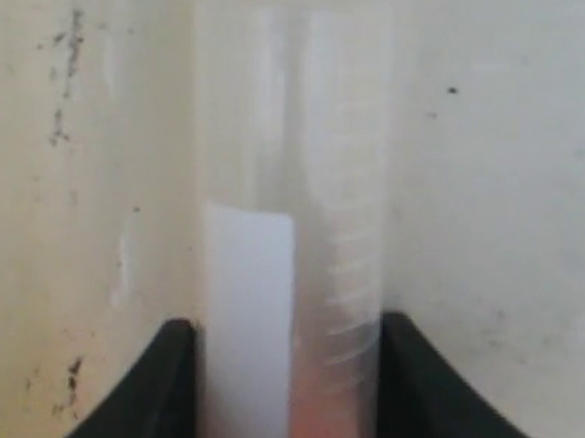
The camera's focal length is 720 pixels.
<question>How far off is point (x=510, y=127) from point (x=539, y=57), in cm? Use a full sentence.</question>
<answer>The segment joining point (x=539, y=57) and point (x=510, y=127) has a length of 1.1 centimetres.</answer>
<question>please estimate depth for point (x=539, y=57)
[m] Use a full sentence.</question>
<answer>From the lens, point (x=539, y=57) is about 0.101 metres away.</answer>
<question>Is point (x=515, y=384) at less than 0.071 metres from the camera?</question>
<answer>No</answer>
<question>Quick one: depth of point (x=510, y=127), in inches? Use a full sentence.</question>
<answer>From where the picture was taken, point (x=510, y=127) is about 4.1 inches away.</answer>
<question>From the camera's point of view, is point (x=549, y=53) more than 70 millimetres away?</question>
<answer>Yes</answer>
